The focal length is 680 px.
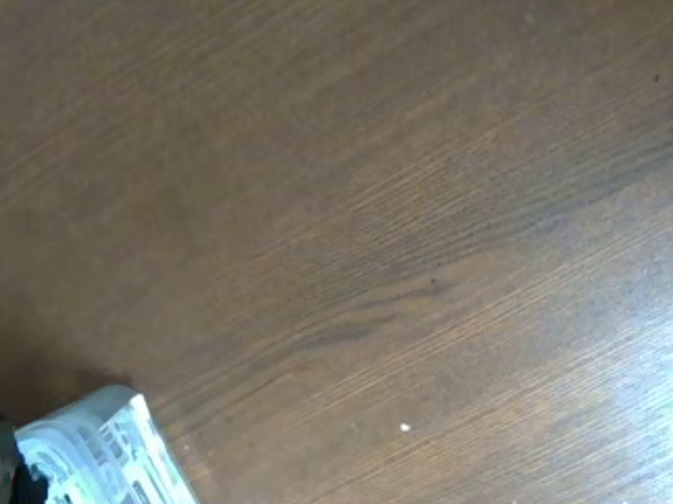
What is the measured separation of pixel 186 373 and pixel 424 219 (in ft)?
0.55

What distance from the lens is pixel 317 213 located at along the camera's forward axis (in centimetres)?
39.1

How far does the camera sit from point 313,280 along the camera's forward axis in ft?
1.30

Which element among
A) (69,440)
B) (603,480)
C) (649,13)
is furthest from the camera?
(603,480)

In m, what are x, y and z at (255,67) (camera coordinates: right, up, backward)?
(-0.047, 0.106, -0.384)

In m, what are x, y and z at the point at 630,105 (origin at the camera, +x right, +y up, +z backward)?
(0.163, 0.082, -0.367)

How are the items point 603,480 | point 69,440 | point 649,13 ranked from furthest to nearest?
point 603,480 → point 649,13 → point 69,440

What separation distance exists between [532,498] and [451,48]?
0.26 m

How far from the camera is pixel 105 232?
404 millimetres

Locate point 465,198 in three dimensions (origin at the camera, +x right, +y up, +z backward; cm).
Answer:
(7.3, 3.1, -38.2)

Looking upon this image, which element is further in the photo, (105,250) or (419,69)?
(105,250)

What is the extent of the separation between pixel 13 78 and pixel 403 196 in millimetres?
243

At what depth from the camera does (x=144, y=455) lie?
38.2cm

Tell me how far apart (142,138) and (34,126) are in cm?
6.7

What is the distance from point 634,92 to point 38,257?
35.9 centimetres

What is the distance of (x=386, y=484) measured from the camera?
40.8 centimetres

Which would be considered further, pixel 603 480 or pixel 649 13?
pixel 603 480

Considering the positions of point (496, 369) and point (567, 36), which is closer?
point (567, 36)

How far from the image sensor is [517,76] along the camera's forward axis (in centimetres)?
37.1

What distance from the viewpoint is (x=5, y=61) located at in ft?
1.30

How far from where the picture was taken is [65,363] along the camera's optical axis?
0.42 meters

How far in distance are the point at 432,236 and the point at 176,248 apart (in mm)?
150

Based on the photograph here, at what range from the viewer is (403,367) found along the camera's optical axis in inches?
15.66
